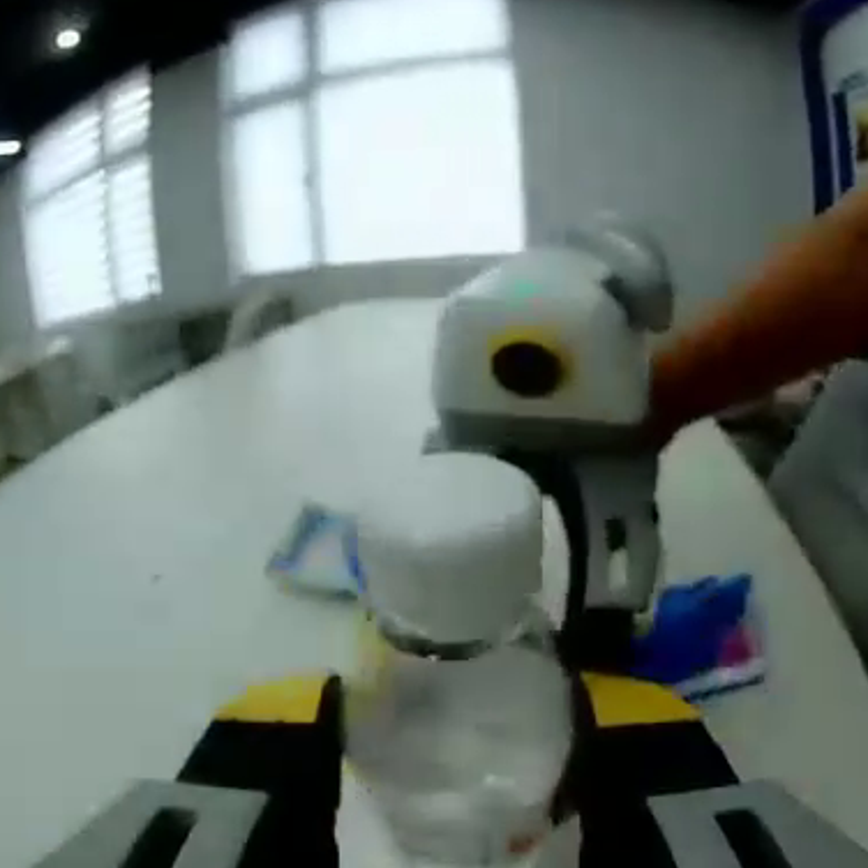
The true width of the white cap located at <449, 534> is 3.1 centimetres.
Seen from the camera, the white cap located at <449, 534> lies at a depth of 7.7 centimetres.
